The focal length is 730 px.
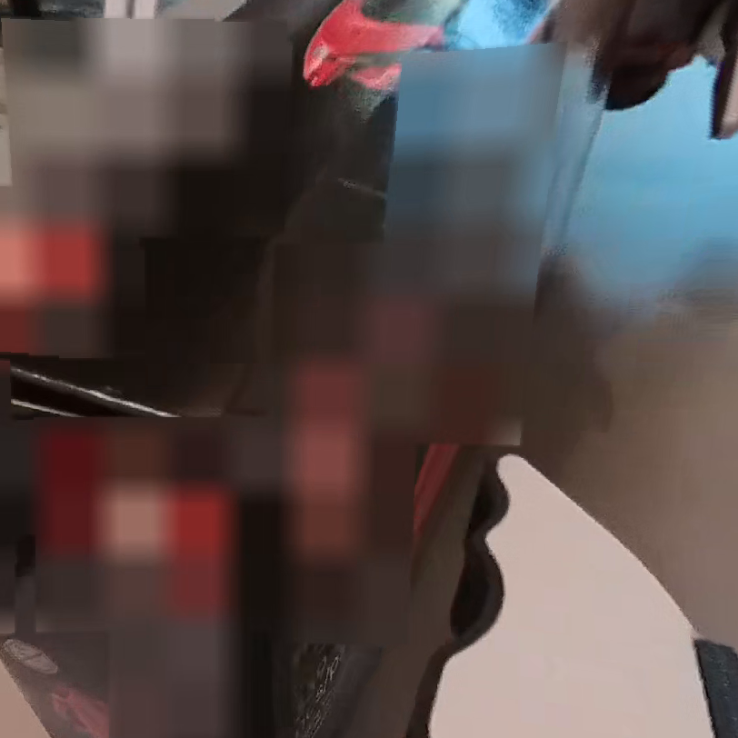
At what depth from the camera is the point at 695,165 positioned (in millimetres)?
420

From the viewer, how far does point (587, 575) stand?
10.1 cm

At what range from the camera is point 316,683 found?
5.04 inches

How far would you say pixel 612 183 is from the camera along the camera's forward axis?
0.404m
